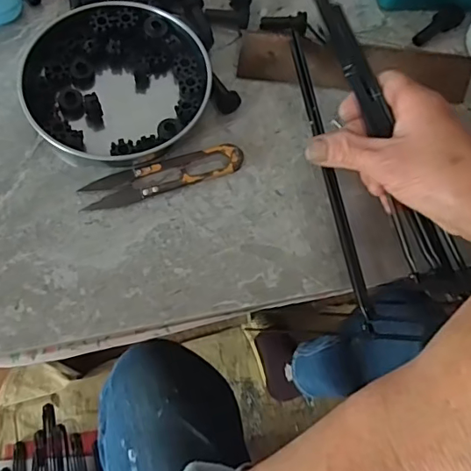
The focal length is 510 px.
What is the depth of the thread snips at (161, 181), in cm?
36.4
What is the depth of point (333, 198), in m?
0.354
